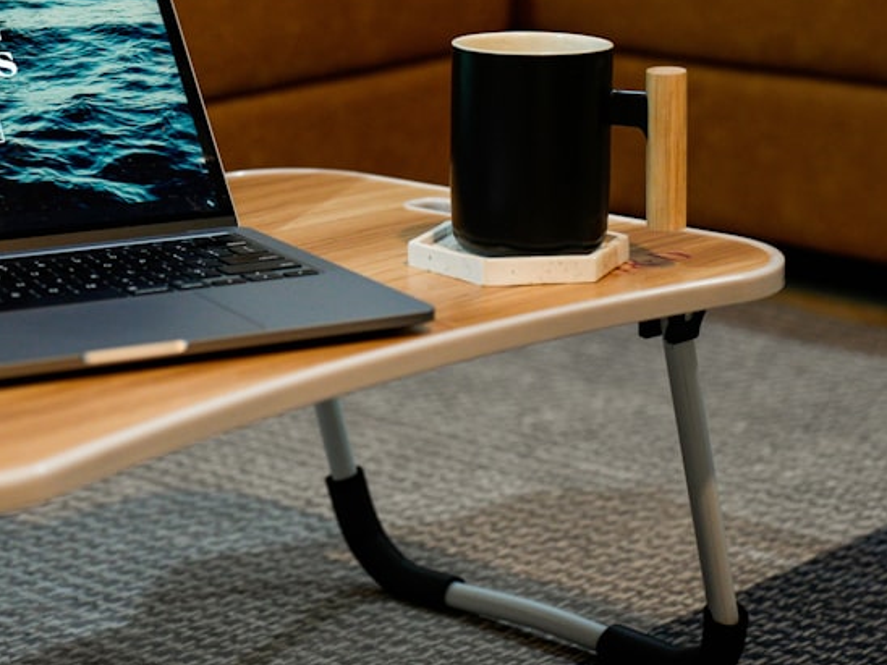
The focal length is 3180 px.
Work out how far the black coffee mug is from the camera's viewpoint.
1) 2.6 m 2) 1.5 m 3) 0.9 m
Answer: 2
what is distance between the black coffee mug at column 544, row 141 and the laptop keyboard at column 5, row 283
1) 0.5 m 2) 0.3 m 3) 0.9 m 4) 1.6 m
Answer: 2
